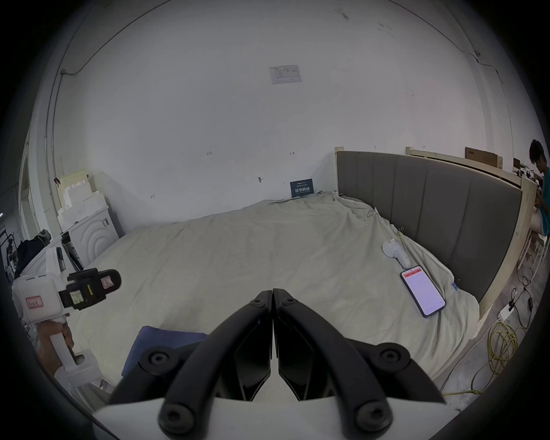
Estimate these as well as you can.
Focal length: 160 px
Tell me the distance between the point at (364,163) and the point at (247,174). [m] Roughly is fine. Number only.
0.81
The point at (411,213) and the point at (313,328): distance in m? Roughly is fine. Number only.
0.60
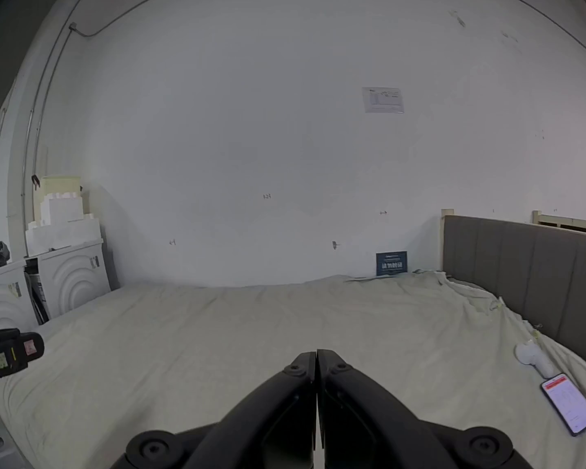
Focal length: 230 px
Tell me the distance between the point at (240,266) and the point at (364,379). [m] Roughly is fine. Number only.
1.28
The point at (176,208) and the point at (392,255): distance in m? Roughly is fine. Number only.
1.30
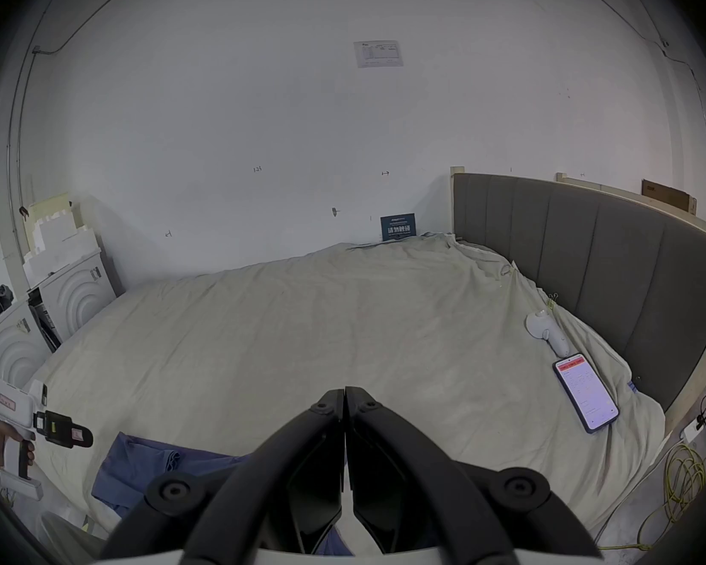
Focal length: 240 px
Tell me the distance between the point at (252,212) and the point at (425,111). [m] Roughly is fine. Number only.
1.01
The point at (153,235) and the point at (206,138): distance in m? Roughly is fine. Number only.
0.67
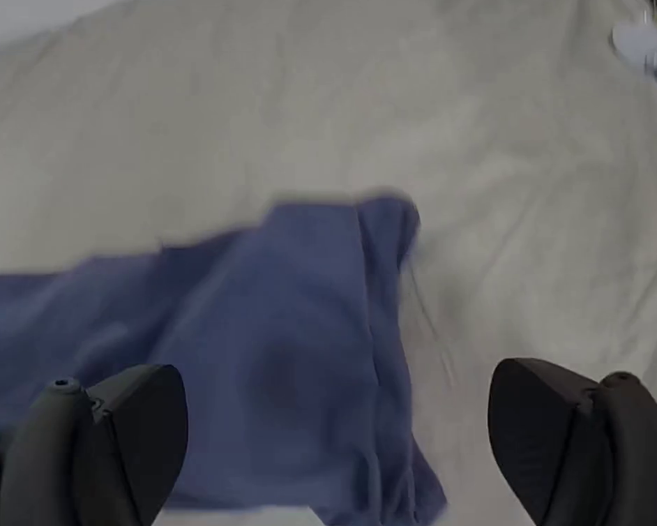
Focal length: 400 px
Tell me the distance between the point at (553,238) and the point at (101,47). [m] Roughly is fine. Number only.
0.77
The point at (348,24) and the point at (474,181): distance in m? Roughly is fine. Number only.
0.29
